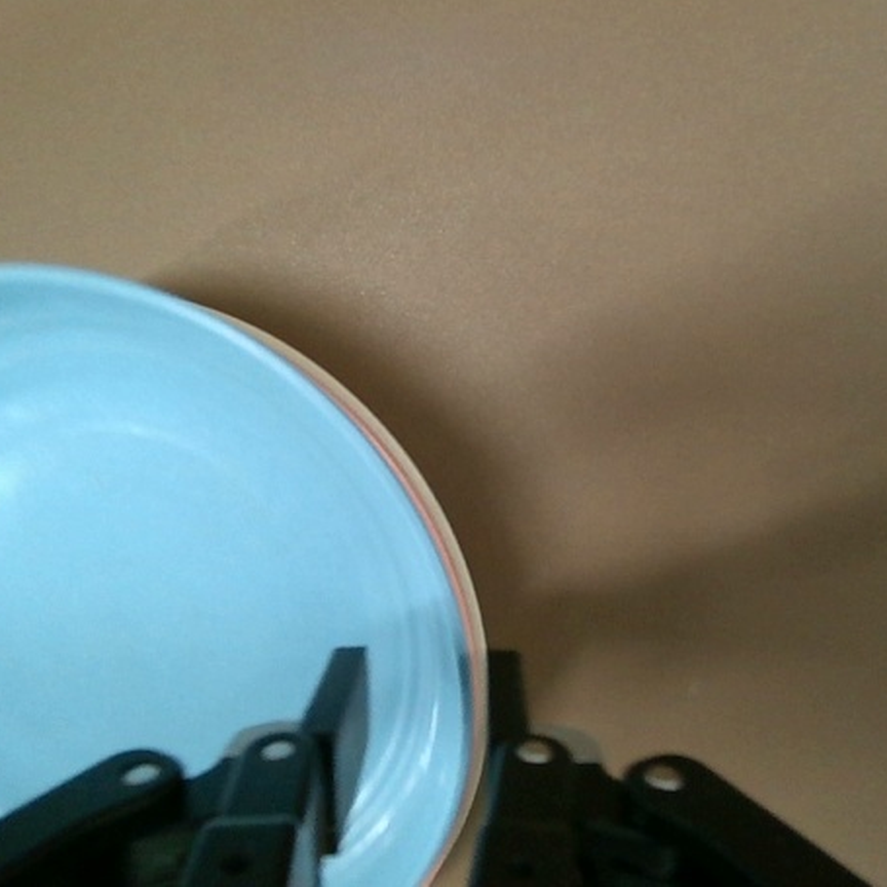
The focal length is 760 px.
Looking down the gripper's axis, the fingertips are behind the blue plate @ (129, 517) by forty-four millimetres.
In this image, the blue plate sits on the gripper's left.
